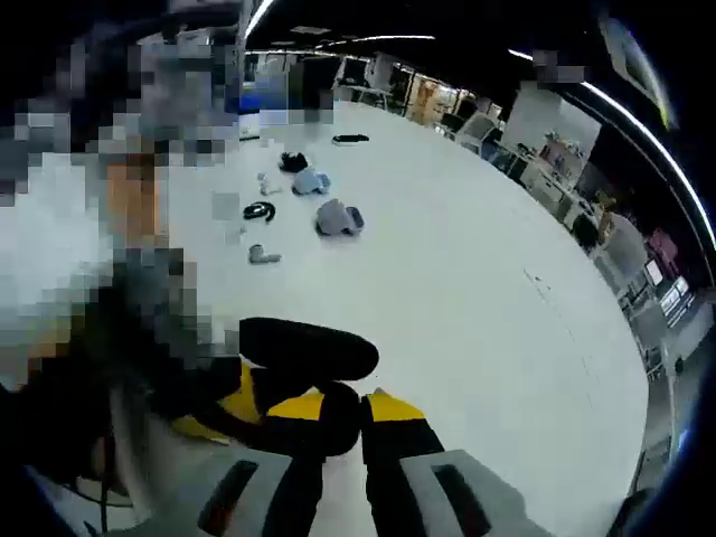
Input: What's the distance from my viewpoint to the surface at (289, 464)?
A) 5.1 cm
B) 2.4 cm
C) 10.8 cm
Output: A
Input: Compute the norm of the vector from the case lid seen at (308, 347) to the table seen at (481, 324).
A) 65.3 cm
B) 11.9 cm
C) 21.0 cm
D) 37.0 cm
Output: C
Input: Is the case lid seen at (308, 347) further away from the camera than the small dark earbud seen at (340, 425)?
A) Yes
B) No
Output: A
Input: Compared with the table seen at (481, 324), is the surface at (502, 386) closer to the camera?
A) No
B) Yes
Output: B
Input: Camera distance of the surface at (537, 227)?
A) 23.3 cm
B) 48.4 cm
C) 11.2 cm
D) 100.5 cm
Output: B
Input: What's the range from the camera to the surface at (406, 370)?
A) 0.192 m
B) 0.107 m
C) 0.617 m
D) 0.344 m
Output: A
